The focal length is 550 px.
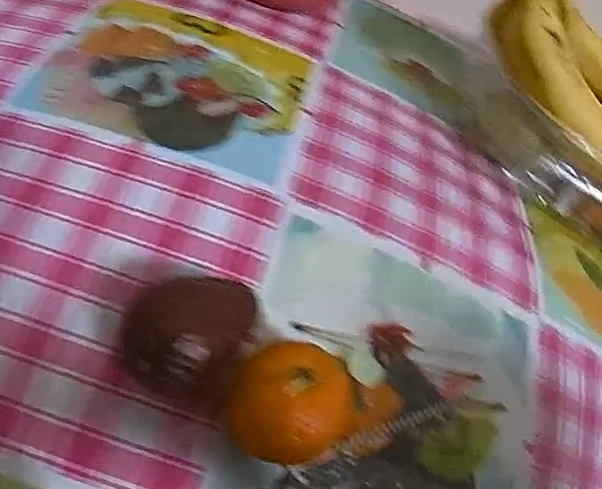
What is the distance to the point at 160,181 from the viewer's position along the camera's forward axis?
19.6cm

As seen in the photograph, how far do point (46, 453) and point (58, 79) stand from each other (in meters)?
0.16

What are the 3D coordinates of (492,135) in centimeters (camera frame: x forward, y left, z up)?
(28.2, -10.3, 6.4)

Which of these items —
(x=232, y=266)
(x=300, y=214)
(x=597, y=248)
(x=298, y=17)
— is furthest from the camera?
(x=298, y=17)

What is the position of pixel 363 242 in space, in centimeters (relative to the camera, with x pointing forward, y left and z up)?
(21.3, -2.4, 0.1)

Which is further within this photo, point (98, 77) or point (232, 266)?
point (98, 77)

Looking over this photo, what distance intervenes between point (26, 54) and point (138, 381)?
16.7cm

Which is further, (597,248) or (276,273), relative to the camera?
(597,248)

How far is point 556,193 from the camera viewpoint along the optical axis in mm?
292

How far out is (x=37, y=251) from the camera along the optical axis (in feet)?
0.54

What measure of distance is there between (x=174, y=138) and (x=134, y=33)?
3.13 inches

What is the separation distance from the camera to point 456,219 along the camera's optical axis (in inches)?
9.66

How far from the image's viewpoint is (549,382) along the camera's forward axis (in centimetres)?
21.2

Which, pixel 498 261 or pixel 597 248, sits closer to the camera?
pixel 498 261

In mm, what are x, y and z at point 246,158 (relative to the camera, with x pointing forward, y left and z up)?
(217, 21, 35)

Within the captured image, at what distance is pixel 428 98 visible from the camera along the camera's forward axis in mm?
318

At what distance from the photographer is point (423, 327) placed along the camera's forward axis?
0.20 meters

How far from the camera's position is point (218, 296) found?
0.491 feet

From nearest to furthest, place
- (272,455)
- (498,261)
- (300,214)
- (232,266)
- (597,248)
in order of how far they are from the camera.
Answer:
(272,455) < (232,266) < (300,214) < (498,261) < (597,248)

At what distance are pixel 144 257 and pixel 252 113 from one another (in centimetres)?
9.2

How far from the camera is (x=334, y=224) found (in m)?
0.21

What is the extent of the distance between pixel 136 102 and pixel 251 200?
66 millimetres
